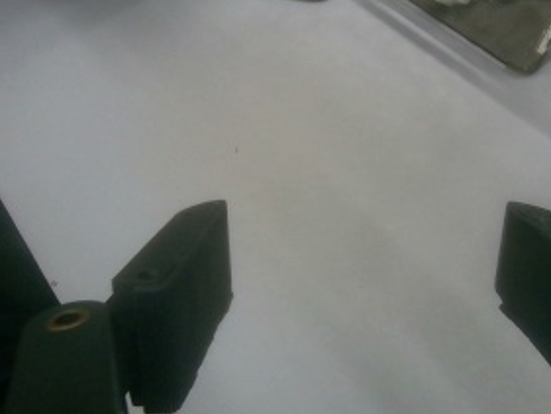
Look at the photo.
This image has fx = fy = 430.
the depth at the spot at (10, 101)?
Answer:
27.4 cm
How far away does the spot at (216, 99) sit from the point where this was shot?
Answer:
25.2 cm
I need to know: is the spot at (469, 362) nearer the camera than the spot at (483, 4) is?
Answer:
Yes
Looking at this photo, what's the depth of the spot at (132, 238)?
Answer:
22.1 cm
